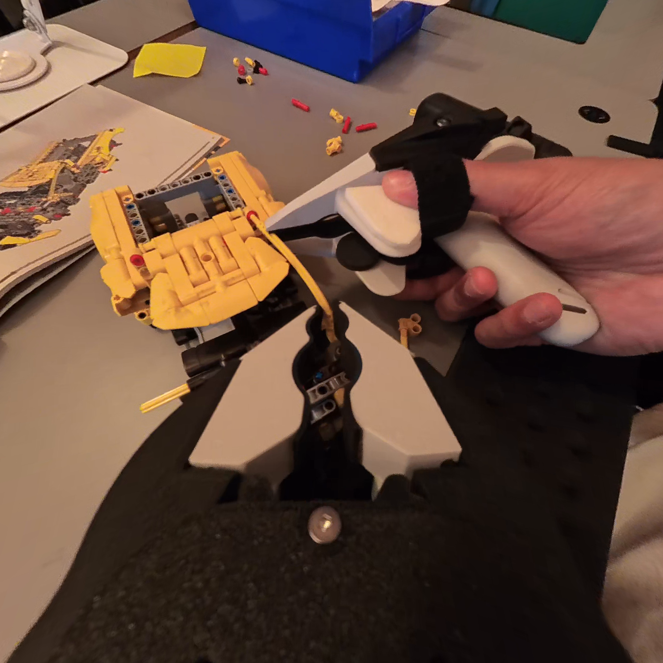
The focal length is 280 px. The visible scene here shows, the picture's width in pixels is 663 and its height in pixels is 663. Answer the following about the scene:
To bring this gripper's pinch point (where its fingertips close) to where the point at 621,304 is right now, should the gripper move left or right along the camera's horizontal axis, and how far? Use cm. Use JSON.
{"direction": "right", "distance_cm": 12.7}

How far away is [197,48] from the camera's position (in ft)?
1.187

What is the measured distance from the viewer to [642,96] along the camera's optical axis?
348 mm

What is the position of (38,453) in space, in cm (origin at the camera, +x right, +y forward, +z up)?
(-17.1, 16.3, -7.1)

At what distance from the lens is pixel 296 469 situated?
0.159 meters

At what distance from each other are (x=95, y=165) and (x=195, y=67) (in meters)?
0.194

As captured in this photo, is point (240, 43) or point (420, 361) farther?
point (240, 43)

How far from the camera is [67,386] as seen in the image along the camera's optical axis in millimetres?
179

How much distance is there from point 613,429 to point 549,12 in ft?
2.189

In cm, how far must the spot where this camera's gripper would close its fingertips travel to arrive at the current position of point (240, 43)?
45.5

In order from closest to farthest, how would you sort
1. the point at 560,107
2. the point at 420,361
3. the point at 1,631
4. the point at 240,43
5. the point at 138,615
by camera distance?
the point at 138,615 < the point at 420,361 < the point at 1,631 < the point at 560,107 < the point at 240,43

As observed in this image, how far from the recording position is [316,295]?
0.480 feet

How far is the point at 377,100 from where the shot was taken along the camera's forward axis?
326 mm

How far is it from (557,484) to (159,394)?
234mm

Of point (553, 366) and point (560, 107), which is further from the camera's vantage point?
point (560, 107)

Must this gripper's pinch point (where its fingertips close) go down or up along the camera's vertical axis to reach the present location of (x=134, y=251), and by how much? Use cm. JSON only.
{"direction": "up", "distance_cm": 2.9}

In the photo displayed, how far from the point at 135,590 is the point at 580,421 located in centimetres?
20.7

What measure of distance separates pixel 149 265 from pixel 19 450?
14.1 cm

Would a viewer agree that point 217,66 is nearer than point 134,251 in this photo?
No

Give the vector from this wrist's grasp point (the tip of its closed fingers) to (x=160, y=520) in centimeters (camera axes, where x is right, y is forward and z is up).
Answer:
(-3.3, -9.9, -5.1)

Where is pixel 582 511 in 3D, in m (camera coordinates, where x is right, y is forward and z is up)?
(0.125, 0.139, -0.090)

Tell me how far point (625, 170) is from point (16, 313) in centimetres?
35.2

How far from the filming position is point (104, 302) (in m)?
0.205

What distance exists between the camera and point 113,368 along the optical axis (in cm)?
18.5

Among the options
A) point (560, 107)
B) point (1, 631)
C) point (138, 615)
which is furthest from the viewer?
point (560, 107)

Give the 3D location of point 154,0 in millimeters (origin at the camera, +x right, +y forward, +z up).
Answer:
(-270, 423, 503)

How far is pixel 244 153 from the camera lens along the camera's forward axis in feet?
0.921
